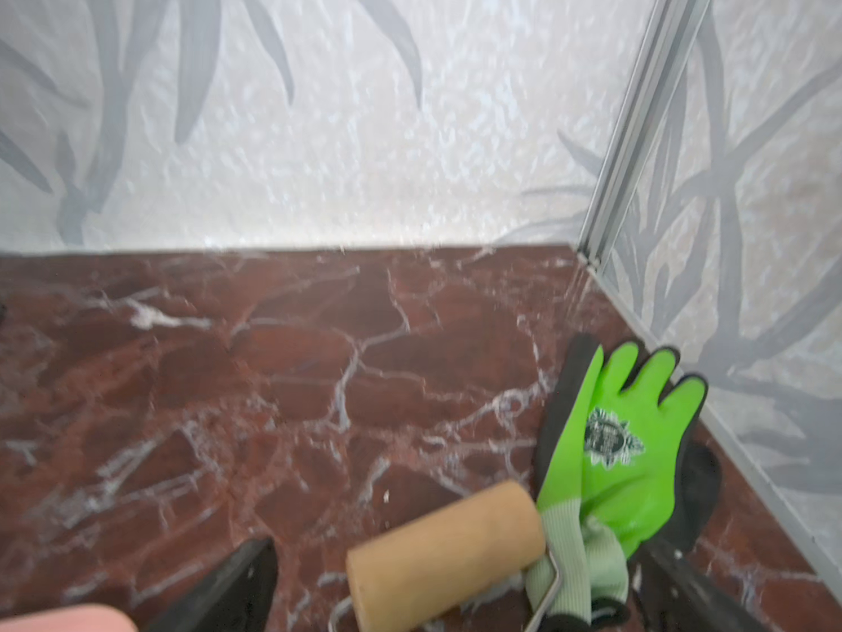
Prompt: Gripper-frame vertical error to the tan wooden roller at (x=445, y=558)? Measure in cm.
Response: You'd move 7.8 centimeters down.

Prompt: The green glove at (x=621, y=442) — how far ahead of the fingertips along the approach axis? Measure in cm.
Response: 13.9 centimeters from the fingertips.

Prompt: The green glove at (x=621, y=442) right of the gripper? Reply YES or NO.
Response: YES

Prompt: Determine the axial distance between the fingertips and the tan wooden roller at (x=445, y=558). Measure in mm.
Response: It's 54 millimeters.

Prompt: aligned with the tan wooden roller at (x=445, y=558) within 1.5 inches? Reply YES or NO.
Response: NO

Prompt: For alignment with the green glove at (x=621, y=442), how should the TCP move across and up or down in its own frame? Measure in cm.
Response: Go 11.3 centimeters right and 8.5 centimeters down.

